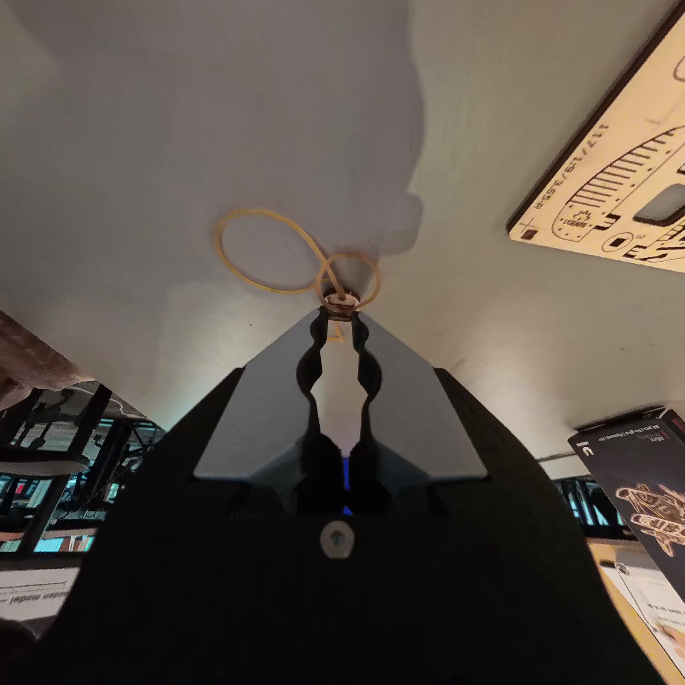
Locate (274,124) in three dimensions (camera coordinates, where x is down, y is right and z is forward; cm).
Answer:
(-6.7, -2.1, 8.8)

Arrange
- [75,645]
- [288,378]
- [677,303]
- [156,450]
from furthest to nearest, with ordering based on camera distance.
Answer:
[677,303]
[288,378]
[156,450]
[75,645]

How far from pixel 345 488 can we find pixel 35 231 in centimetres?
16.9

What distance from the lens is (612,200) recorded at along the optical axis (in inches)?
3.88

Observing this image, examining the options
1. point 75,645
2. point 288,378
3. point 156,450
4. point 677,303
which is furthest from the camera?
point 677,303

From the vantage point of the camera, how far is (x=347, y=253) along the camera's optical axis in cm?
12.8

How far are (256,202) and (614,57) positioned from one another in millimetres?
109

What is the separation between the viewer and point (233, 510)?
0.195 feet

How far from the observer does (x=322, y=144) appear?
92 millimetres

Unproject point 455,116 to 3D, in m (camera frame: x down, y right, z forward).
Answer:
(-0.066, 0.033, 0.084)

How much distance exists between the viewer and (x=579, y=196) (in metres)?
0.098

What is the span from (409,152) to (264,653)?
0.121 metres

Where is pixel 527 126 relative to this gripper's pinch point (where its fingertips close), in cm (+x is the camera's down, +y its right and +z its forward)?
(-4.9, 5.6, -6.7)

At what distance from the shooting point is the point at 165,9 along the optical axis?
0.226 feet

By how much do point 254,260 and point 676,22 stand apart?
5.48 inches

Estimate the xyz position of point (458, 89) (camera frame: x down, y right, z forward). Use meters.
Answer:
(-0.069, 0.032, 0.079)

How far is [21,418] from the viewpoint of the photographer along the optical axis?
1.628 meters

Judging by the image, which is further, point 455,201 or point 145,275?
point 145,275

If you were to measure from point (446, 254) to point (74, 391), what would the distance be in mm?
2971

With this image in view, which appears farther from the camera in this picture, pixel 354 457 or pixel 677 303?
pixel 677 303

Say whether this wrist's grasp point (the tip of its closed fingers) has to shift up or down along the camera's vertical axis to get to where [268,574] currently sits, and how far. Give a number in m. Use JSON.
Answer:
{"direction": "down", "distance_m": 0.052}

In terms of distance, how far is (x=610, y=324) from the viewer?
0.528ft

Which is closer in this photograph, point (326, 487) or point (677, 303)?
point (326, 487)

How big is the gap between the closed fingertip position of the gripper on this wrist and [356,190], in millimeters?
63

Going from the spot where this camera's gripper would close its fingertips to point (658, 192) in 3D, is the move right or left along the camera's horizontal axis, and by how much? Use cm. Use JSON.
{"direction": "right", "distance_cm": 10.6}

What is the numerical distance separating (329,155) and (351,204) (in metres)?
0.018

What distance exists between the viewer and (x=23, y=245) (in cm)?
13.3
